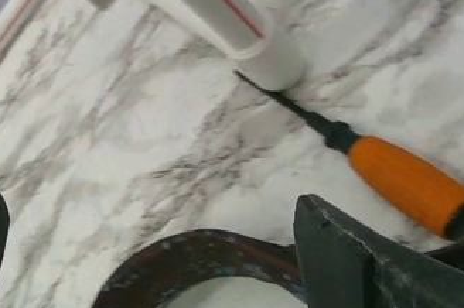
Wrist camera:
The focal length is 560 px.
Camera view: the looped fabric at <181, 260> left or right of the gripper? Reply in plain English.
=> To grasp the looped fabric at <181, 260>, the jaws have to slide right.
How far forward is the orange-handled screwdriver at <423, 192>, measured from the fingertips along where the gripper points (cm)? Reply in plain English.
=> The axial distance from the jaws to the orange-handled screwdriver at <423, 192> is 6 cm.
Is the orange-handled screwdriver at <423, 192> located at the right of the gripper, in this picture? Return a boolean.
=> True
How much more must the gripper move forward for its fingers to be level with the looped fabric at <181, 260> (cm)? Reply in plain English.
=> The fingertips would draw even with the looped fabric at <181, 260> after a forward move of 7 cm.
